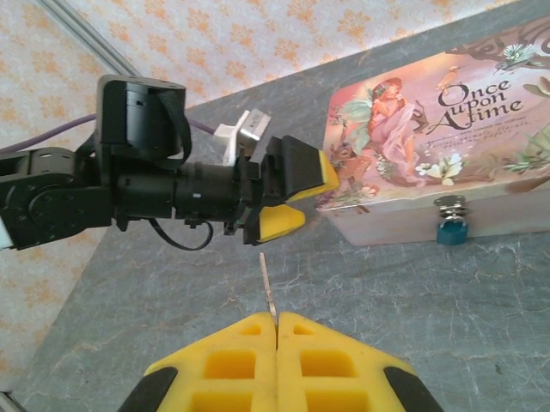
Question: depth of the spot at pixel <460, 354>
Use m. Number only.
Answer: 0.273

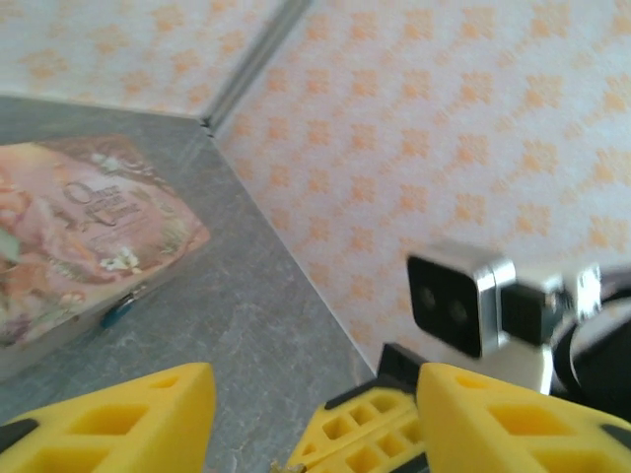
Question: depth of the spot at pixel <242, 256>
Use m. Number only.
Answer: 0.627

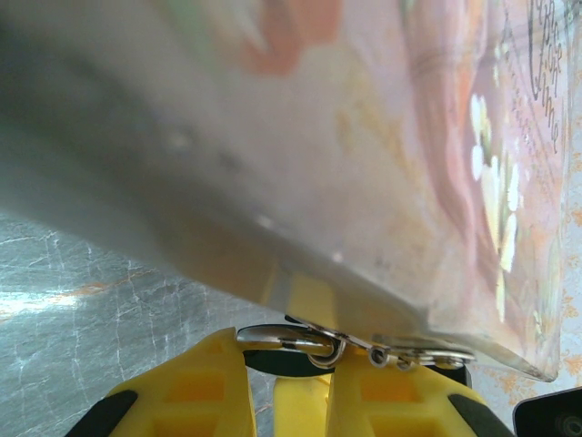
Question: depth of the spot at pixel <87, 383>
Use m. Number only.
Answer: 0.170

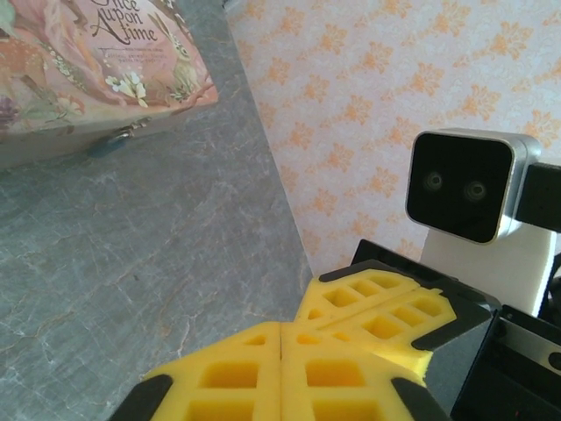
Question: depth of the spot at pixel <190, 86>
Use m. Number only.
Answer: 0.354

